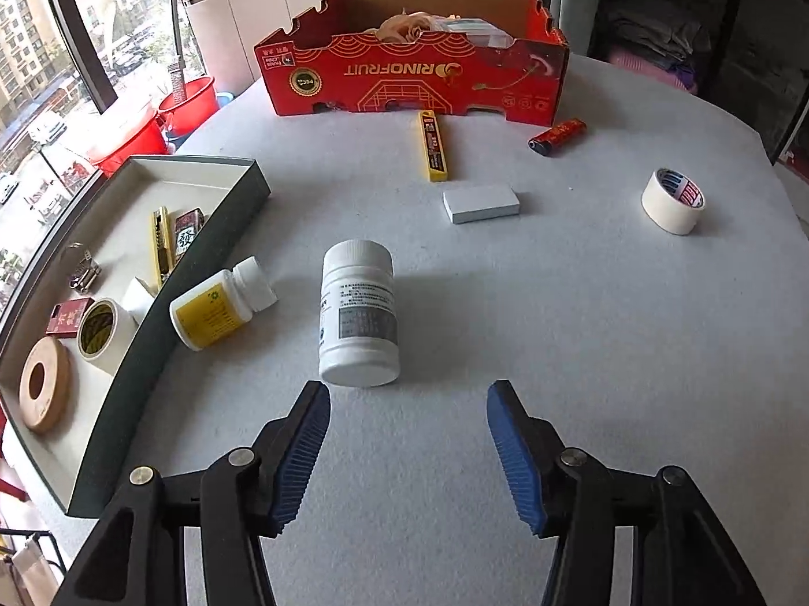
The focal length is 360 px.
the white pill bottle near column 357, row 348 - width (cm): 4
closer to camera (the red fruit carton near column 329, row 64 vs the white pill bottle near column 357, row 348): white pill bottle
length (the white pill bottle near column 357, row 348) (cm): 7
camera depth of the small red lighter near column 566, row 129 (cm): 28
